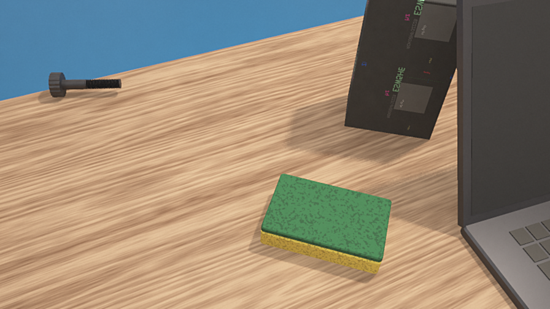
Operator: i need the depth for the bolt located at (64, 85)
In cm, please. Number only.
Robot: 58.0
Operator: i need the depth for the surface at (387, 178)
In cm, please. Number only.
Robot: 52.8
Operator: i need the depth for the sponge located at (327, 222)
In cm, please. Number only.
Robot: 45.0
